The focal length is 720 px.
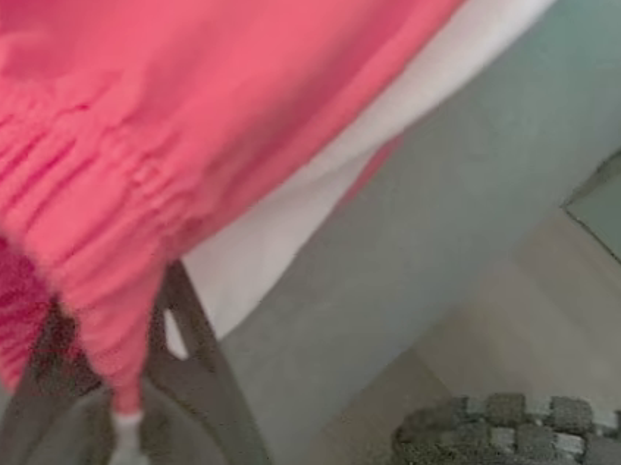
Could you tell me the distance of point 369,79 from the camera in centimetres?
14.7

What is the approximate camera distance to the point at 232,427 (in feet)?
0.245

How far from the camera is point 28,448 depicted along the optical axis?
6.6cm

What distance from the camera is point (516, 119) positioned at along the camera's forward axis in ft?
0.892

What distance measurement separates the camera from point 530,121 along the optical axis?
277 mm

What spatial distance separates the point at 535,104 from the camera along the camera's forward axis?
28.1 cm

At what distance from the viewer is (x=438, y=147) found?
0.796 feet

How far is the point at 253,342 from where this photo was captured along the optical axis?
177 mm

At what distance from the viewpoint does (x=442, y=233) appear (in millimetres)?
232
